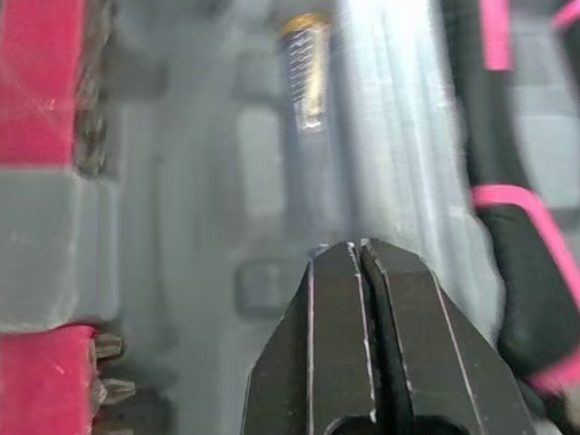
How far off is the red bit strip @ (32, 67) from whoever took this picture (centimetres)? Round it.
11 cm
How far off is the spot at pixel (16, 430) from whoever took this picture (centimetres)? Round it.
9 cm
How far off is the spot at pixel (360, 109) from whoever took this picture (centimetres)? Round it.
11 cm
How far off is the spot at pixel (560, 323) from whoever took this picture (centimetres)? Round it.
10 cm
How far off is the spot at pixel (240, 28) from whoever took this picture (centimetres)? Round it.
12 cm
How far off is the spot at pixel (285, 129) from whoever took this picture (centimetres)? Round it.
11 cm
